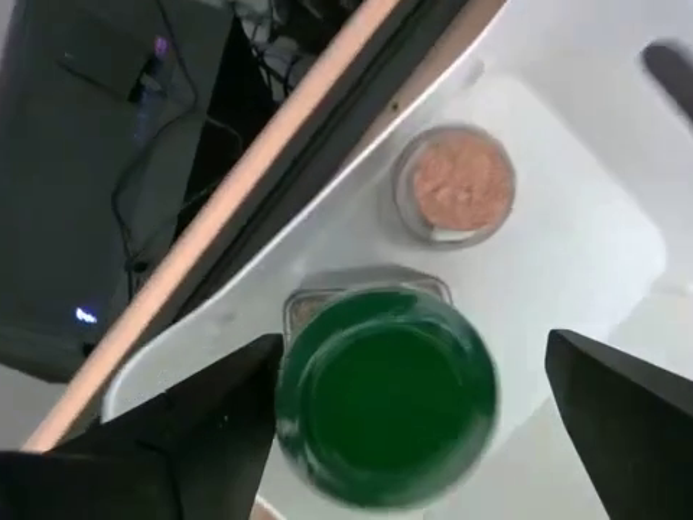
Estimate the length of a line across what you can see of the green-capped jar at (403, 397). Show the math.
Real size ≈ 4.3 cm
Endpoints: (275, 397), (497, 397)
Apparent size = 497 − 275 = 222 px
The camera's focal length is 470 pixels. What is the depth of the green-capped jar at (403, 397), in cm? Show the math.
Depth = focal length × real size / apparent size = 470 × 4.3 / 222 = 9.1 cm
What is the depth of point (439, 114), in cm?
19.4
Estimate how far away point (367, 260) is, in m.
0.196
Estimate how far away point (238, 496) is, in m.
0.080
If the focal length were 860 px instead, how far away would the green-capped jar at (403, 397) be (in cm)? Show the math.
Depth = focal length × real size / apparent size = 860 × 4.3 / 222 = 16.7 cm
